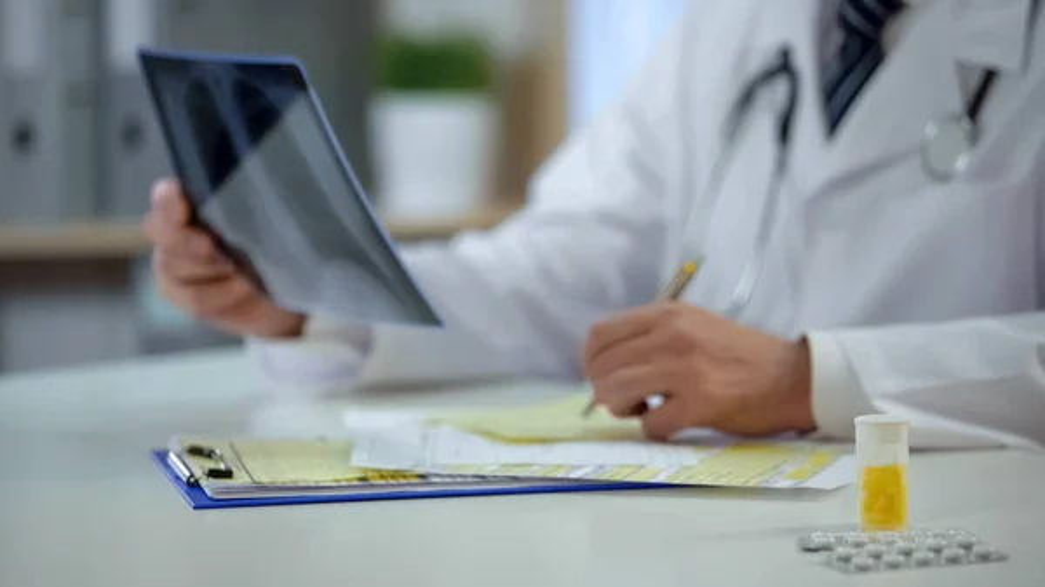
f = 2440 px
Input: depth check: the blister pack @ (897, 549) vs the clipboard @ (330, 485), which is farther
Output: The clipboard.
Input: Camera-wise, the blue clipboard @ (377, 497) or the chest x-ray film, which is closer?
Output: The blue clipboard.
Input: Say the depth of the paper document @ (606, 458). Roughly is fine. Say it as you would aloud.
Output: Five feet.
